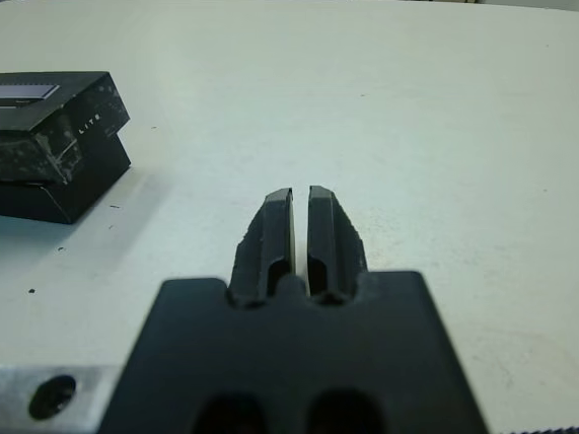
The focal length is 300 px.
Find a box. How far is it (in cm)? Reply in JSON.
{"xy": [50, 186], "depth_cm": 12.3}
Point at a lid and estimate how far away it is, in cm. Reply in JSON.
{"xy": [40, 114], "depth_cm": 11.4}
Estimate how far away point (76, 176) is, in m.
0.132
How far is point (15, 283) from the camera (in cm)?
11.1
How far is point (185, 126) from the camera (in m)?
0.200
